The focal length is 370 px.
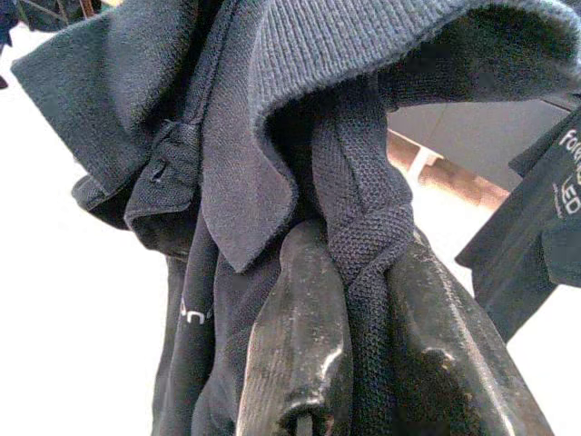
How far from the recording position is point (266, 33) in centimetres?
7.3

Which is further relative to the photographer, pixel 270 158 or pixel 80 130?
pixel 80 130

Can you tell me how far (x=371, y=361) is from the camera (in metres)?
0.063

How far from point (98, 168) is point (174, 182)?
0.026 meters

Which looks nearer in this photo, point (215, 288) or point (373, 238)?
point (373, 238)

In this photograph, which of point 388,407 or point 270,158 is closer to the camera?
point 388,407

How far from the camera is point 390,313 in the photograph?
0.212 ft

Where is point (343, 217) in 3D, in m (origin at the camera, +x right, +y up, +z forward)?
(0.011, -0.001, 0.072)

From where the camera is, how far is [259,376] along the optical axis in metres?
0.057

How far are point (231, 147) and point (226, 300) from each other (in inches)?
2.00

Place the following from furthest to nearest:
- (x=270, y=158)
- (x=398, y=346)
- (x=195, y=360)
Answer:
1. (x=195, y=360)
2. (x=270, y=158)
3. (x=398, y=346)

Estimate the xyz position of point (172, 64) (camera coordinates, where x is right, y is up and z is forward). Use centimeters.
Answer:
(-3.6, 4.6, 11.3)

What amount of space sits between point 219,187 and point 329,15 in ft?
0.221

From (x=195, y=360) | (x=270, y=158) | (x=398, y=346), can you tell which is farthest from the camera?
(x=195, y=360)

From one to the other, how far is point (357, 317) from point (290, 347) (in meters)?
0.016

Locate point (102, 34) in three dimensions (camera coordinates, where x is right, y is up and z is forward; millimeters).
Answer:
(-59, 56, 115)

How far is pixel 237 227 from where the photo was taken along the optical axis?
11.3 centimetres

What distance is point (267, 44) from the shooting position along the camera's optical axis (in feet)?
0.236

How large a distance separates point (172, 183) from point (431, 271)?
3.90 inches

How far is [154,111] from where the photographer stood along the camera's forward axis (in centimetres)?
12.5

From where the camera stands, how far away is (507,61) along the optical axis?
7.2 centimetres

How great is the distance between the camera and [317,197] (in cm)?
8.3
